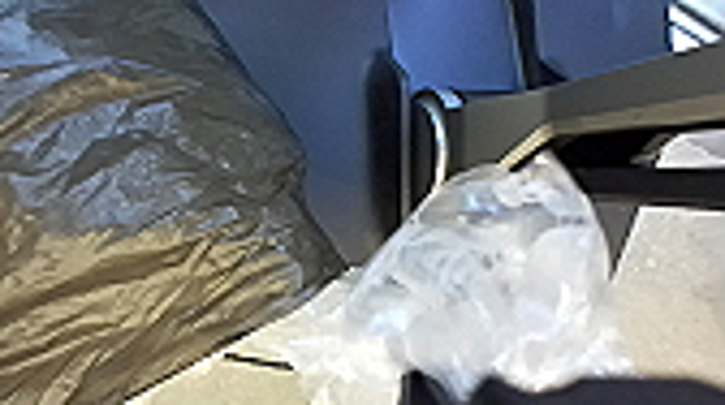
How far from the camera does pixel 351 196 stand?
15.58 inches

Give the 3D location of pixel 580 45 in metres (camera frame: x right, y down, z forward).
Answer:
(0.281, -0.204, 0.506)

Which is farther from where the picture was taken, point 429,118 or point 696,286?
point 696,286

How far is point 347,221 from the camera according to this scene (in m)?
0.39

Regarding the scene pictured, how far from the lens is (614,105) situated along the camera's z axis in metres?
0.21

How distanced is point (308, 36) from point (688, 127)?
326 mm

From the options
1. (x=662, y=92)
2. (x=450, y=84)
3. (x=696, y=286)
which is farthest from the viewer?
(x=696, y=286)

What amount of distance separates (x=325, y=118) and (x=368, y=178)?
75mm

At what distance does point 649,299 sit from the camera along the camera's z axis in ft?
3.69

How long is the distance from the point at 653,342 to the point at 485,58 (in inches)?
41.63

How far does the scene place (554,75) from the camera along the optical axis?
49.1 cm

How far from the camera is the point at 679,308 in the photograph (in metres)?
1.15

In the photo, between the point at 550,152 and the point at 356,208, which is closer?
the point at 550,152

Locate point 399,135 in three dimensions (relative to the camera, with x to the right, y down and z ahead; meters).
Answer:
(0.038, -0.070, 0.410)

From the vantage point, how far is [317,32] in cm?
40.3

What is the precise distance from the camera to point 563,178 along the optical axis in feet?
0.59

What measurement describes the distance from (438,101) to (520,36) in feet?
0.78
